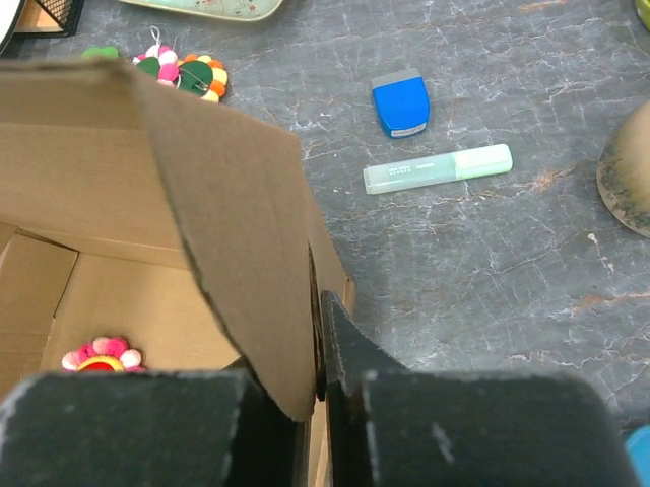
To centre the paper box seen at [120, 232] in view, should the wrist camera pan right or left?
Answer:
left
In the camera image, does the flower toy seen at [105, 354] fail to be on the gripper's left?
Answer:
no
